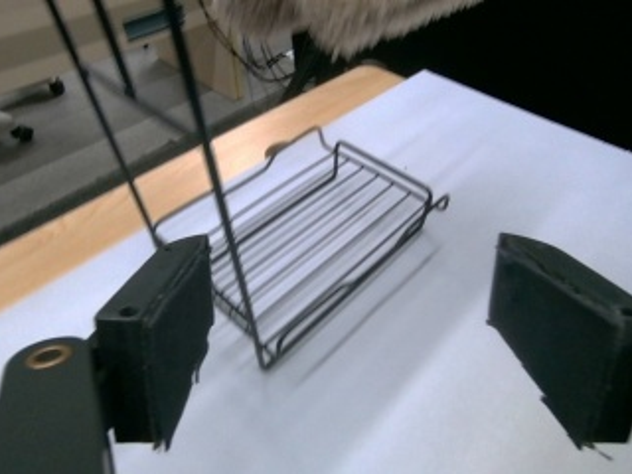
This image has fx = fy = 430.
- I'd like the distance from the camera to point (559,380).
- I'd say 3.1 inches.
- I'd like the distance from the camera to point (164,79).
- I'd say 72.2 inches.
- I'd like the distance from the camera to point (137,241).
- I'd say 15.0 inches.
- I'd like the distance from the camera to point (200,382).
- I'd say 11.6 inches.
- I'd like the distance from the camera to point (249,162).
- I'd say 19.4 inches.
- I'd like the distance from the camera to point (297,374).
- I'd say 11.8 inches.
